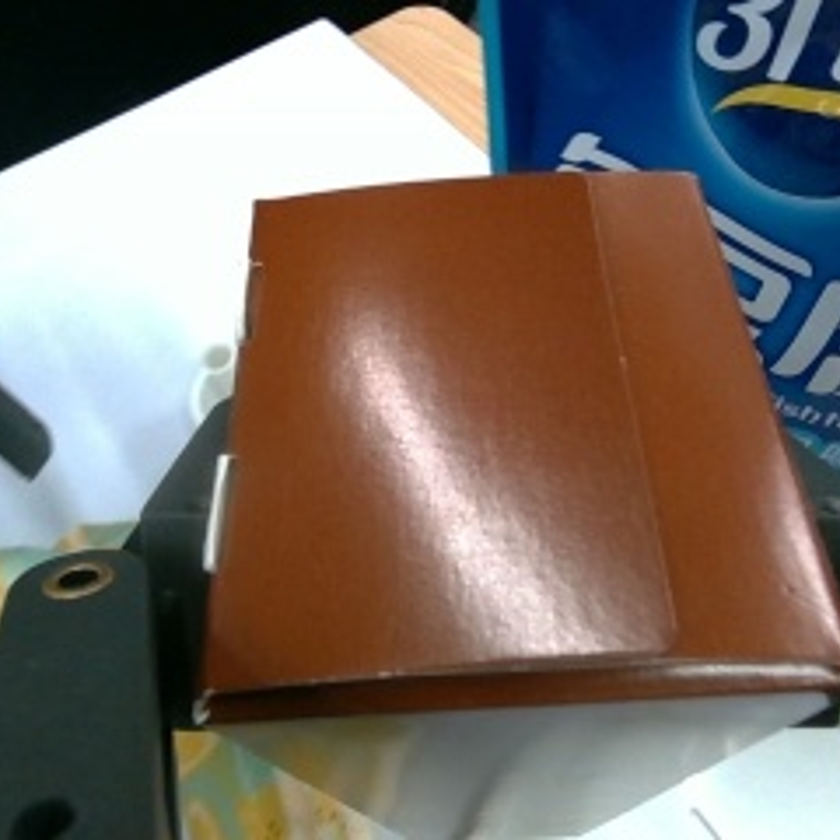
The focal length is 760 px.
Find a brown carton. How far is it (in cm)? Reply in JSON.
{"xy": [484, 435], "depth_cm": 7.9}
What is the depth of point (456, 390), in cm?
8.2
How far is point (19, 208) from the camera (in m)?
0.456
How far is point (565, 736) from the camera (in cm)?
7.6
